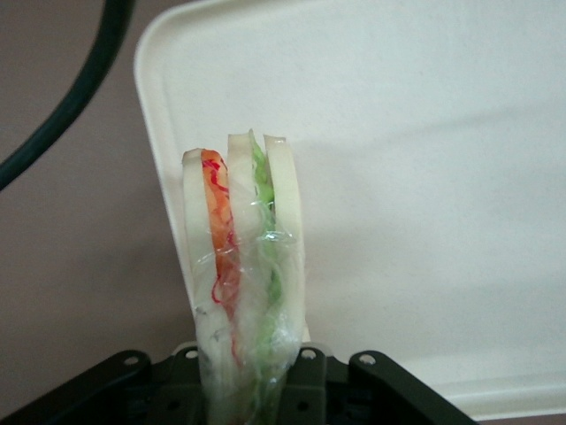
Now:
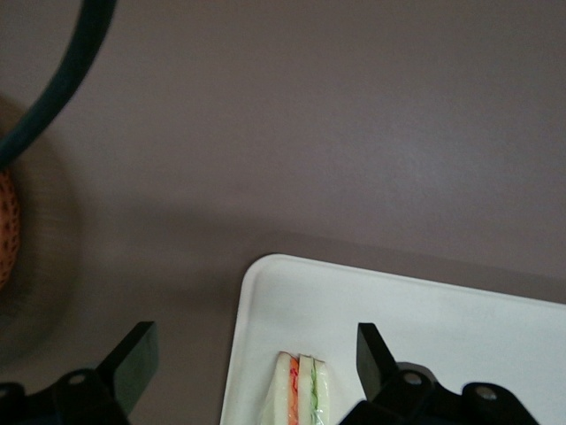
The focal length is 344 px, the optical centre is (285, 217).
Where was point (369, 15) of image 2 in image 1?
out of view
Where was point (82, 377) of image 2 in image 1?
on the gripper
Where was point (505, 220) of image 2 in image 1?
out of view
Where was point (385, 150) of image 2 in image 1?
out of view
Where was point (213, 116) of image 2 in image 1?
out of view
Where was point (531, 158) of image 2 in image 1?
out of view
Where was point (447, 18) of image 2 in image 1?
out of view
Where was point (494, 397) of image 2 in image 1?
on the gripper
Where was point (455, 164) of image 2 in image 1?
out of view
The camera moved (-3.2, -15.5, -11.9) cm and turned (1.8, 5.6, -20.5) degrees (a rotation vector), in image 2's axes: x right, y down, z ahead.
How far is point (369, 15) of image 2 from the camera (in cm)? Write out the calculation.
Same point in image 1: out of view, so can't triangulate
Estimated depth: about 29.8 cm
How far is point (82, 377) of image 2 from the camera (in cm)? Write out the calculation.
Same point in image 1: it moves with the camera, so can't triangulate
Estimated depth: about 10.5 cm
